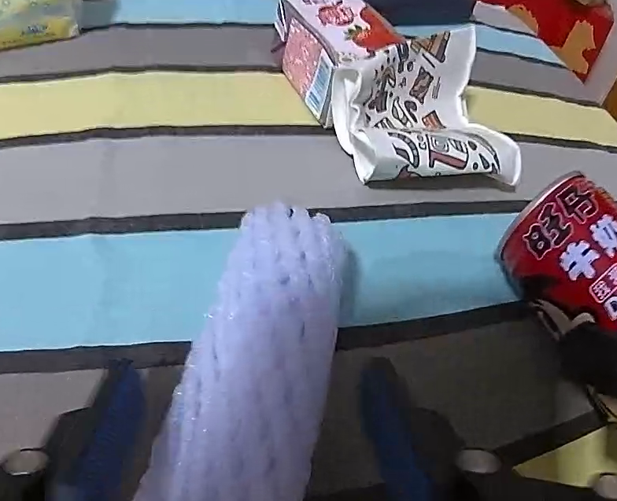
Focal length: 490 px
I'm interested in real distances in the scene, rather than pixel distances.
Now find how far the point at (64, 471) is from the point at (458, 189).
7.5 in
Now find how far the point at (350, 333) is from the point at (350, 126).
3.2 in
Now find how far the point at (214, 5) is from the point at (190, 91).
4.1 in
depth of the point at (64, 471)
2.7 in
